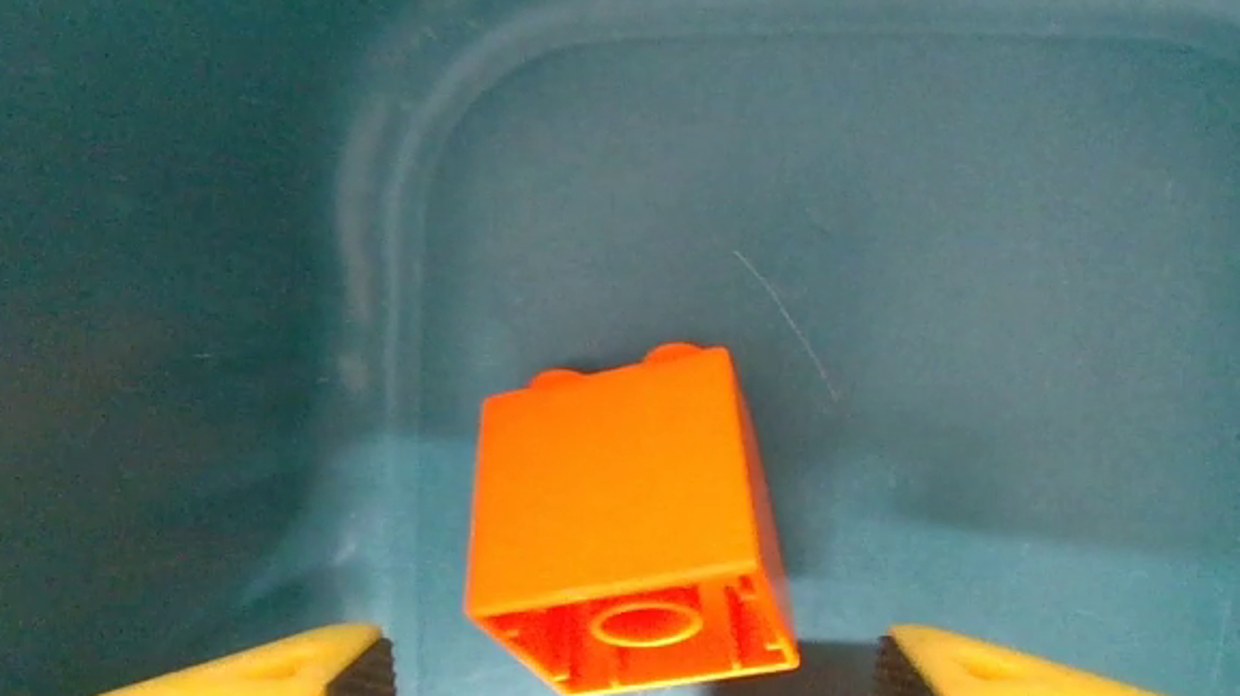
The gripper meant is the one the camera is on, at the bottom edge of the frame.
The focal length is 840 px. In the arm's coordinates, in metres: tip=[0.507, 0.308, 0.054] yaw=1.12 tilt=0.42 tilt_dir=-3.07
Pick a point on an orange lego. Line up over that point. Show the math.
Orange lego: pixel (622, 516)
Where the gripper would land: (644, 640)
Offset right in the image ≈ 0.000 m
Offset up in the image ≈ 0.017 m
Image right, in the arm's axes = (cos(yaw), sin(yaw)) = (cos(1.12), sin(1.12)) = (0.436, 0.900)
Image up, in the arm's axes = (-sin(yaw), cos(yaw)) = (-0.900, 0.436)
Move = offset right × image right + offset up × image up = 0.000 × (0.436, 0.900) + 0.017 × (-0.900, 0.436) = (-0.015, 0.007) m
New position = tip + move = (0.507, 0.308) + (-0.015, 0.007) = (0.492, 0.315) m
Distance to move = √((-0.015)² + 0.007²) = 0.017 m
Lined up before the move (within 0.02 m)? 0.017 < 0.02, so yes
